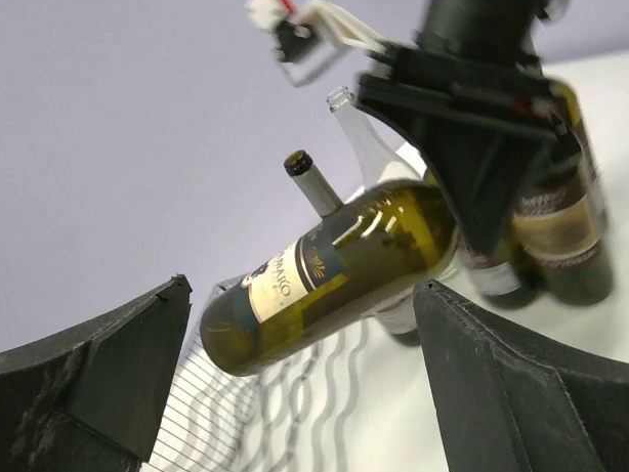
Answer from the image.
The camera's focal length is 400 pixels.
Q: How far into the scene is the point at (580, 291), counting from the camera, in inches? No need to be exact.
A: 16 in
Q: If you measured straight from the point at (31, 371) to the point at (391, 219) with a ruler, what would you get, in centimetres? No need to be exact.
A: 21 cm
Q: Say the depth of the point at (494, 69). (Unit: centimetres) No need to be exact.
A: 19 cm
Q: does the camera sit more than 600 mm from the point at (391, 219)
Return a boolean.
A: false
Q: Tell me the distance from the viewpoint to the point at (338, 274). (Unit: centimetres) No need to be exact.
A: 26 cm
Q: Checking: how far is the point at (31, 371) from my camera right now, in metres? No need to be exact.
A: 0.07 m
